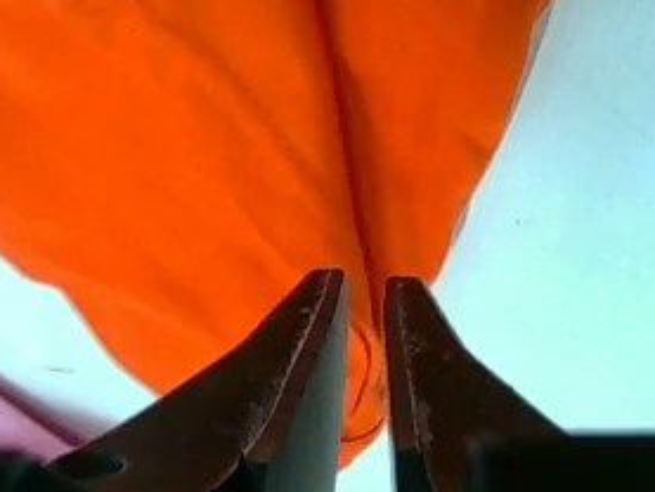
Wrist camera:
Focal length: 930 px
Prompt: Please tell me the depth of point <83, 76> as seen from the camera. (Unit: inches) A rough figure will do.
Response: The scene depth at point <83, 76> is 9 inches.

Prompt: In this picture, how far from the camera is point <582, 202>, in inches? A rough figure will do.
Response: Seen from the camera, point <582, 202> lies at a depth of 9 inches.

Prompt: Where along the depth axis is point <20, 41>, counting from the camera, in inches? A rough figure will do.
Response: By my estimate, point <20, 41> is 9 inches from the camera.

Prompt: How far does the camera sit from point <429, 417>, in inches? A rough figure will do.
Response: Point <429, 417> sits 3 inches from the camera.

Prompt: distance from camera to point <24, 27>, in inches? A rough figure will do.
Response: Relative to the camera, point <24, 27> sits at a depth of 9 inches.

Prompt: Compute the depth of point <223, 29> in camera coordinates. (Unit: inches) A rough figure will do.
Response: Along the camera's viewing axis, point <223, 29> is 8 inches out.

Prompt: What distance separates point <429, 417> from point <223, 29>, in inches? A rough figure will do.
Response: From point <429, 417> to point <223, 29> it is 5 inches.

